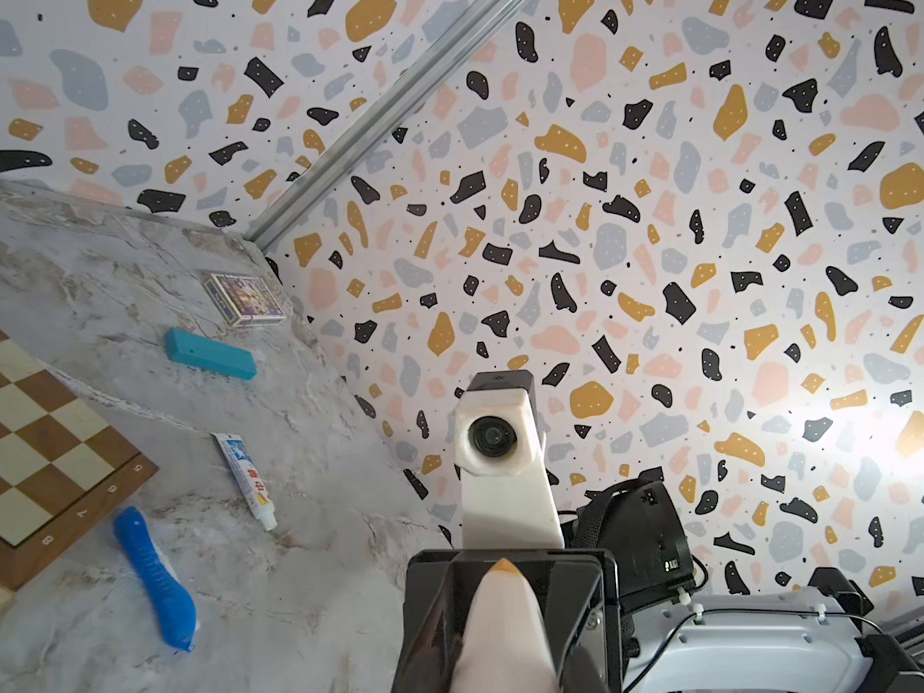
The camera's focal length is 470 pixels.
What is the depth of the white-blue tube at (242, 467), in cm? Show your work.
Physical size: about 10.2 cm
Edges: (225, 434), (273, 528)
Size in the image = sqrt((273 - 225)^2 + (528 - 434)^2) = 106 px
Depth = focal length * physical size / size in the image = 470 * 10.2 / 106 = 45.2 cm
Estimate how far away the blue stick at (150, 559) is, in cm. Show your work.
Physical size: about 10.8 cm
Edges: (127, 508), (191, 650)
Size in the image = sqrt((191 - 127)^2 + (650 - 508)^2) = 156 px
Depth = focal length * physical size / size in the image = 470 * 10.8 / 156 = 32.5 cm
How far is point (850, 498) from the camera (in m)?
0.681
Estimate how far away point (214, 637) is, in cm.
36.7
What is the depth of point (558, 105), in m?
0.657
